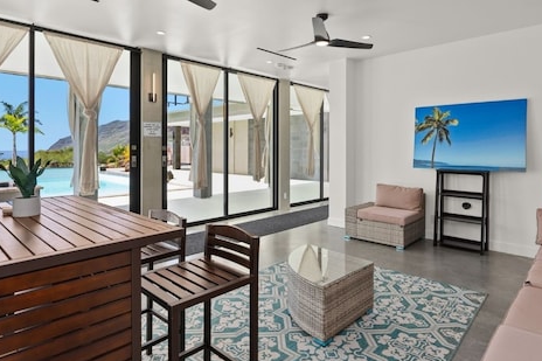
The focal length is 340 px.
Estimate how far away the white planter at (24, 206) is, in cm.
196.1
